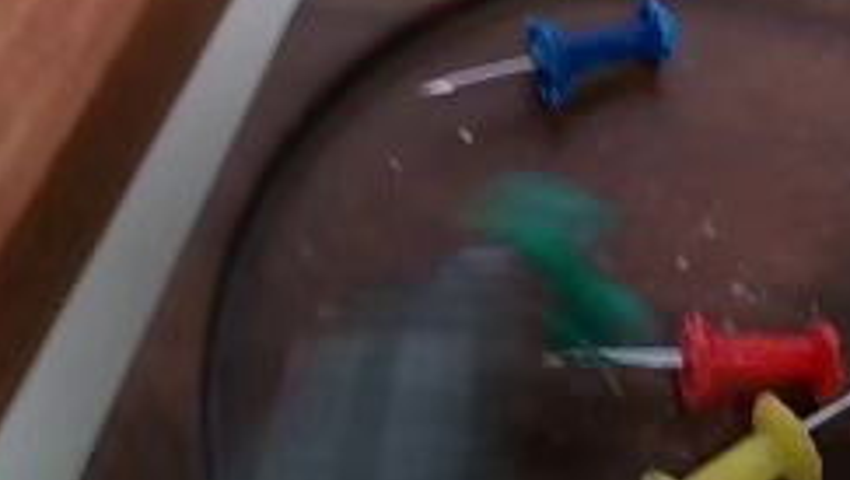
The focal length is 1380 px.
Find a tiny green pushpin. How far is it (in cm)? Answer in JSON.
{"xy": [547, 218], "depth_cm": 12.8}
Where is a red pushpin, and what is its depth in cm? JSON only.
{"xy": [718, 369], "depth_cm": 12.1}
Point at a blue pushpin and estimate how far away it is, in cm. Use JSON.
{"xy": [554, 61], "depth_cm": 13.3}
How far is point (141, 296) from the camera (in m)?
0.126
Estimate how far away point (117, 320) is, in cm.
12.5
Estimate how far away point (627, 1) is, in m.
0.141
